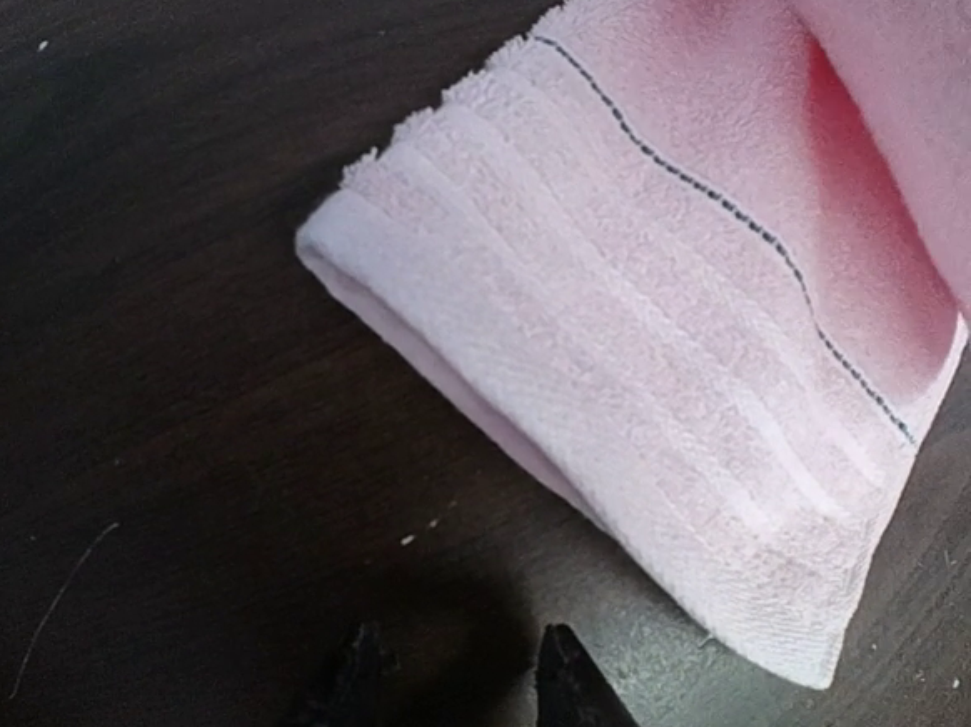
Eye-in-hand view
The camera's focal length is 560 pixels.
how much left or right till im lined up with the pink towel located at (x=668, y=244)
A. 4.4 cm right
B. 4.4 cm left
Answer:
A
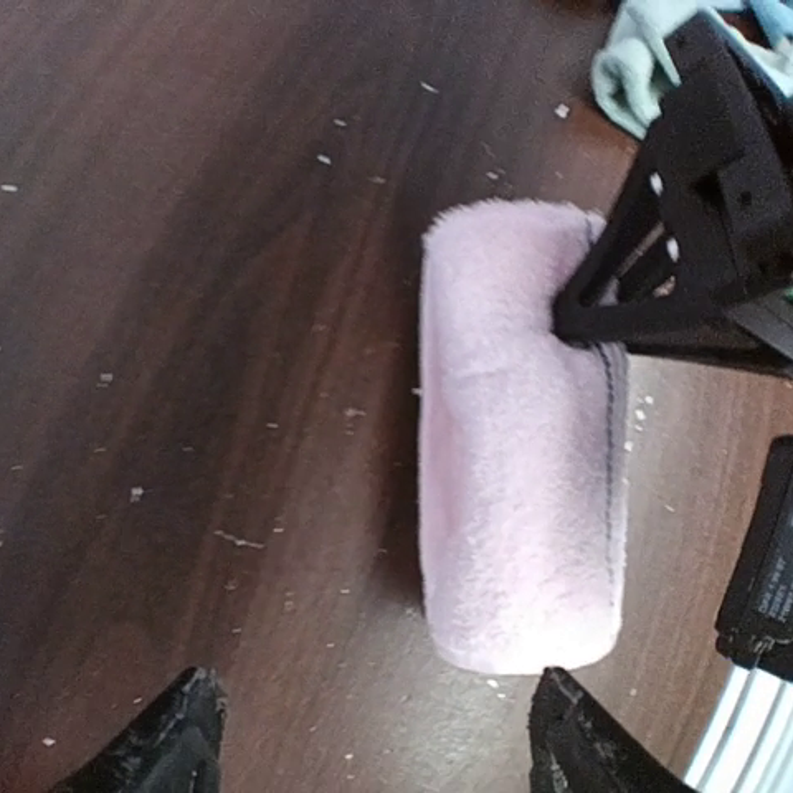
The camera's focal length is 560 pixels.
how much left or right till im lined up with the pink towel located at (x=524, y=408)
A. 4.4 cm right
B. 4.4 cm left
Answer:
A
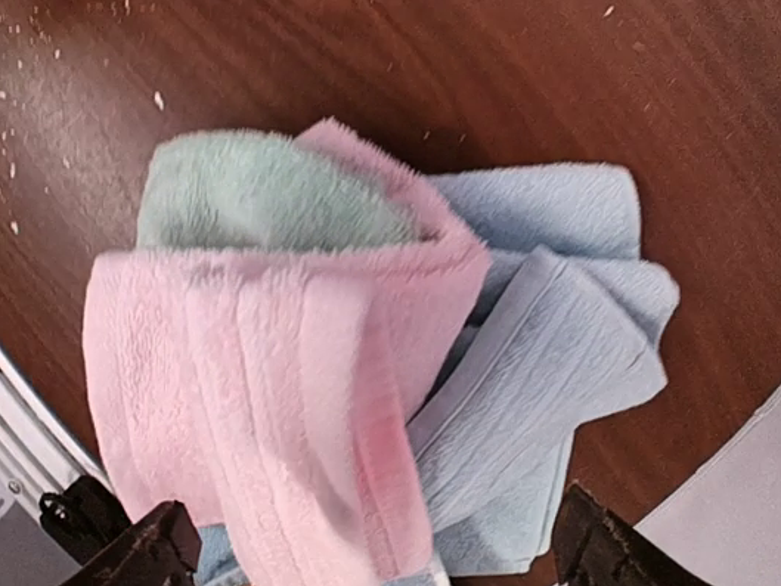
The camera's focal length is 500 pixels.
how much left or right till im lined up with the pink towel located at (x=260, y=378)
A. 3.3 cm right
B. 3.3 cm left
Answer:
B
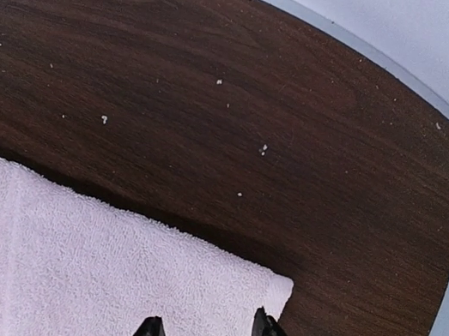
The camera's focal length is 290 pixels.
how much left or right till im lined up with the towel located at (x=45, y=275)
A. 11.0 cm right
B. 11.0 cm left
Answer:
B
